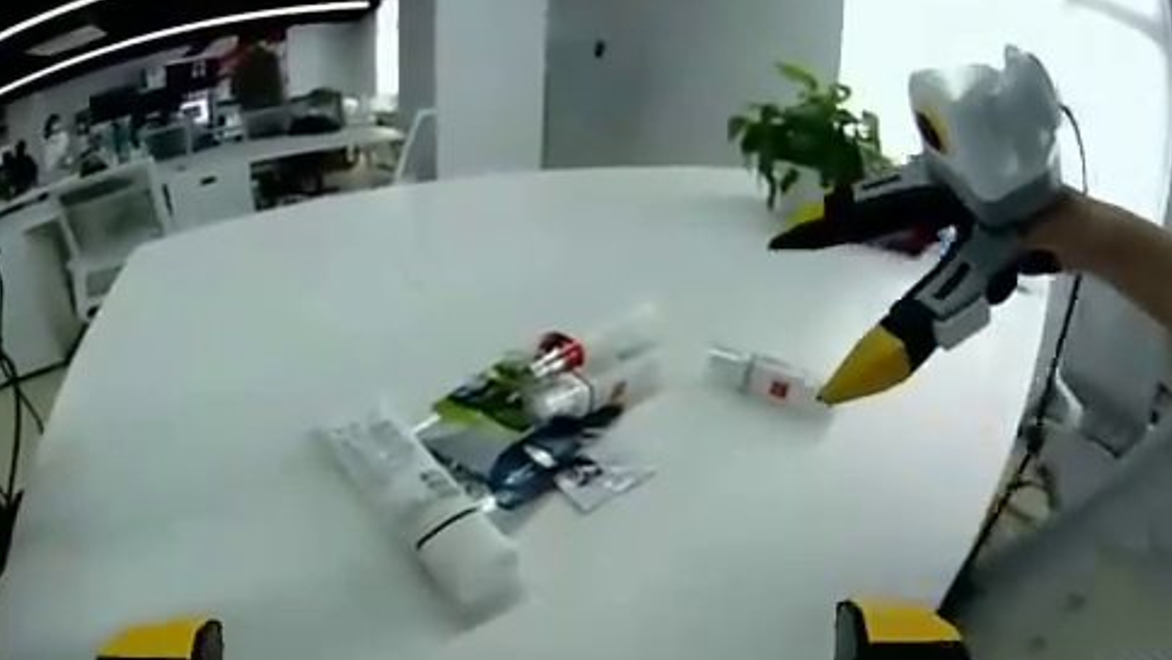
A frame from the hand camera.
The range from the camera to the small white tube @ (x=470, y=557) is 0.238 metres.
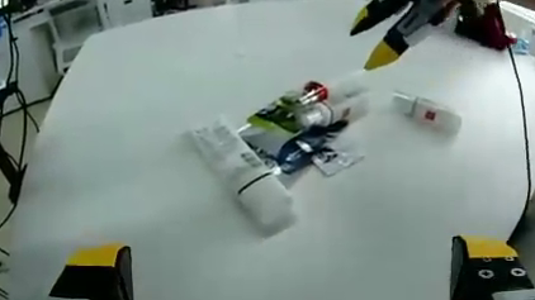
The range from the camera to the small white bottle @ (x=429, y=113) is 0.379 metres.
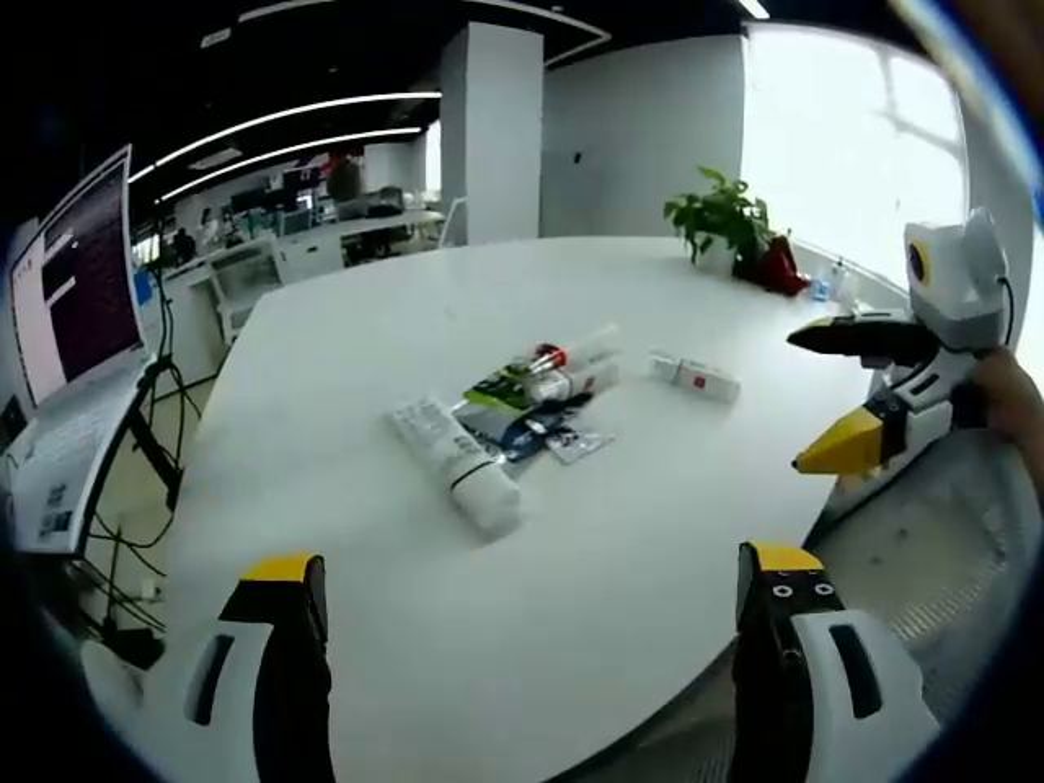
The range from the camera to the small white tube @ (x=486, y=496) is 0.236 metres.
